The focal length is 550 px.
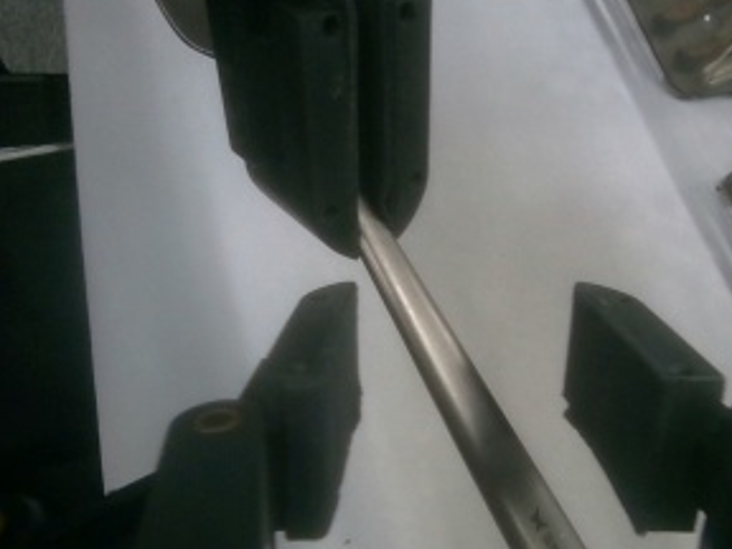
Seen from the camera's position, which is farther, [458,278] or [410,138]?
[458,278]

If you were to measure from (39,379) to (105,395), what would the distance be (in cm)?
3.4

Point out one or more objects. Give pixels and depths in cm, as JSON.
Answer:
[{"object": "handle", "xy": [448, 390], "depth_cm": 8.2}]

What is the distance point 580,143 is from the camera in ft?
0.783

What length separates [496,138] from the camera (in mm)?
232

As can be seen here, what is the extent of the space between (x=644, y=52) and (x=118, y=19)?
0.242 m

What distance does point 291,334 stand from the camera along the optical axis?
0.076 meters

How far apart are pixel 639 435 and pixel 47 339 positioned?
0.193 m

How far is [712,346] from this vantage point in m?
0.206

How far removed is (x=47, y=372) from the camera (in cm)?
18.9

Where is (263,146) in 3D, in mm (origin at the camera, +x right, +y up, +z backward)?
(-16, 21, -92)

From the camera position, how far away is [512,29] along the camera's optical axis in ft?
0.858

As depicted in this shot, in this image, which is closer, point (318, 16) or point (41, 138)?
point (318, 16)

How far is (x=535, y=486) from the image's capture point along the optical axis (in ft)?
0.250

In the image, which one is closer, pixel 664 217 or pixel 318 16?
pixel 318 16

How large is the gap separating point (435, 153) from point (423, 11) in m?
0.141

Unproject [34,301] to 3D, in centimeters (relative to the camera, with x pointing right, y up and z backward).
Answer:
(-11.8, -1.0, -20.7)

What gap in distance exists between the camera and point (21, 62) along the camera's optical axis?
969 millimetres
